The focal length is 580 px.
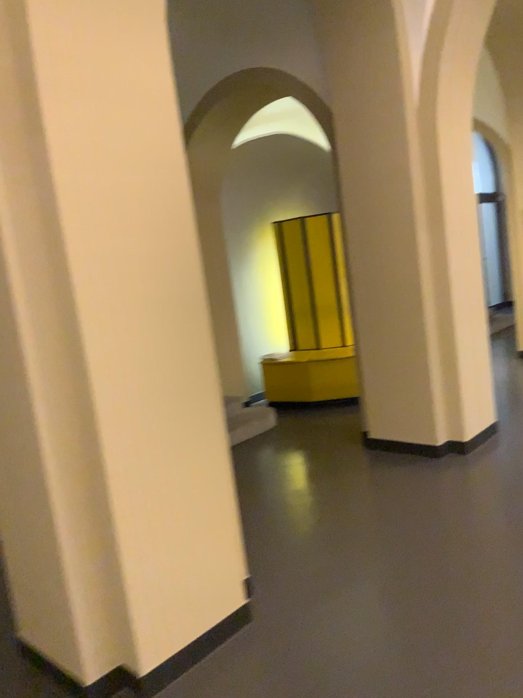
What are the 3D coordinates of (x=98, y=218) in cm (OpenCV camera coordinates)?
(-54, -41, 193)

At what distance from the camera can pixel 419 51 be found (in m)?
3.64

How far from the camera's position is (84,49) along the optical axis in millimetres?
1896

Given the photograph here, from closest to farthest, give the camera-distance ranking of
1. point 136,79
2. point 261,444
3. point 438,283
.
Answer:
point 136,79 < point 438,283 < point 261,444

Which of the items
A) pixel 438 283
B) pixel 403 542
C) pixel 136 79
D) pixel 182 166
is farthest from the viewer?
pixel 438 283

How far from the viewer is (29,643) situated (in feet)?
8.22

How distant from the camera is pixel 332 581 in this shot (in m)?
2.62

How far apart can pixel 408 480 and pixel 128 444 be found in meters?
2.20

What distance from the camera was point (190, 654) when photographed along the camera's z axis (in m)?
2.16

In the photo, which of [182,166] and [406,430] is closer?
[182,166]

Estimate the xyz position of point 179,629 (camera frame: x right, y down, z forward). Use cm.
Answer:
(-30, 106, 214)

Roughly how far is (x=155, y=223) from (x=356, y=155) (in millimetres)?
2323

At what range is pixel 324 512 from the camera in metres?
3.35

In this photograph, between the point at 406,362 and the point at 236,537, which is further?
the point at 406,362

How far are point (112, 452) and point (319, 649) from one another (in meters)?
1.08

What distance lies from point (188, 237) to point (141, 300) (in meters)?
0.33

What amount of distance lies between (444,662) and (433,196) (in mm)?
2761

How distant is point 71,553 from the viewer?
2.01m

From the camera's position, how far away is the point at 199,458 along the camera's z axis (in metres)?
2.23

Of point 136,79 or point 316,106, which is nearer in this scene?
point 136,79

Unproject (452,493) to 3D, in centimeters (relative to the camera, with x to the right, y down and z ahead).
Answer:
(111, 88, 335)

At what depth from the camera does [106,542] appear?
2086 millimetres

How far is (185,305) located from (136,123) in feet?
2.19
